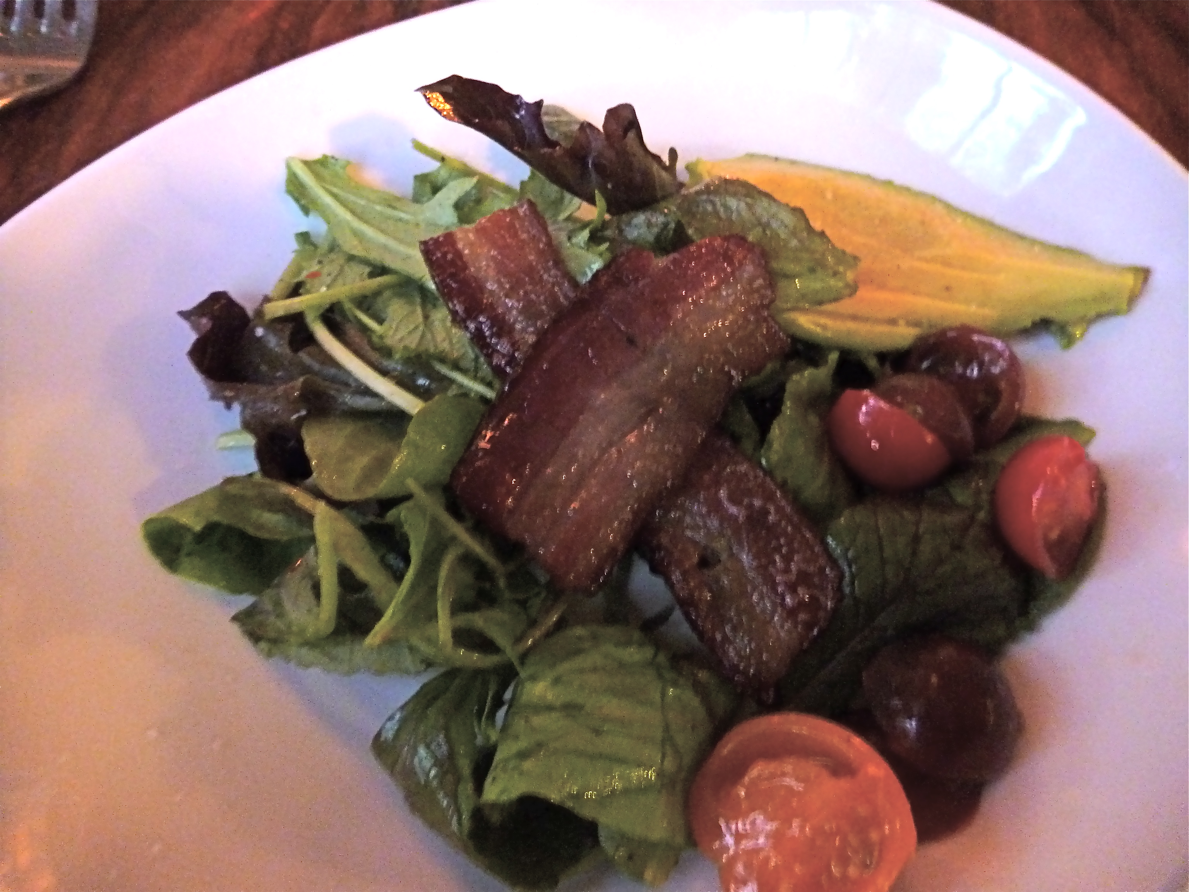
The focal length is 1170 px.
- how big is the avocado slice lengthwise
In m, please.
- ~0.101m
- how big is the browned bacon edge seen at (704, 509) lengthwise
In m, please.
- ~0.109m
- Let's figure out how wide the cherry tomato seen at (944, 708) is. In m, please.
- ~0.031m
